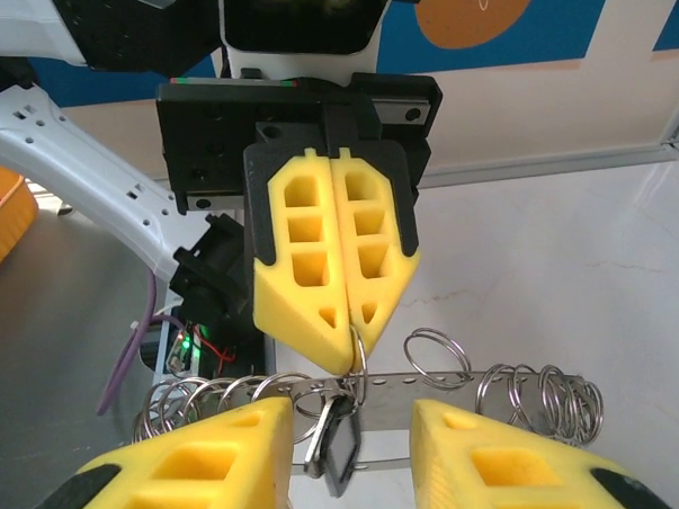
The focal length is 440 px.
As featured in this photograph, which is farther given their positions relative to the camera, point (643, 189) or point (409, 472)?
point (643, 189)

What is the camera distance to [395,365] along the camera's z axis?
1.532 ft

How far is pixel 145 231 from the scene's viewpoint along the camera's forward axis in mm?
371

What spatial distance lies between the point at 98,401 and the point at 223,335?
14.6 centimetres

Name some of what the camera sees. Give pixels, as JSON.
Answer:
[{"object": "thin grey metal hoop", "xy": [358, 353]}]

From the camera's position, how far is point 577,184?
65.6cm

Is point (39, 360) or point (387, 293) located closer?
point (387, 293)

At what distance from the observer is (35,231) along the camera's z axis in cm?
62.1

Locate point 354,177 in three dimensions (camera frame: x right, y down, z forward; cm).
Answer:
(0.5, -2.4, 13.8)

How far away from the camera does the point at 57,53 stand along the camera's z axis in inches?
9.87

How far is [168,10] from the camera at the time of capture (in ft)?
0.654

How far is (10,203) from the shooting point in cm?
57.5

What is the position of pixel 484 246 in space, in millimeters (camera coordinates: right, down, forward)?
(191, -11, 577)

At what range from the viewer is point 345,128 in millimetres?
142

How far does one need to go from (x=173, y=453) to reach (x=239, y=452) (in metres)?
0.010

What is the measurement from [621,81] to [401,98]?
0.709m

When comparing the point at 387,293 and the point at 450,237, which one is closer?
the point at 387,293

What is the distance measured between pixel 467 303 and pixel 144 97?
1.672 feet
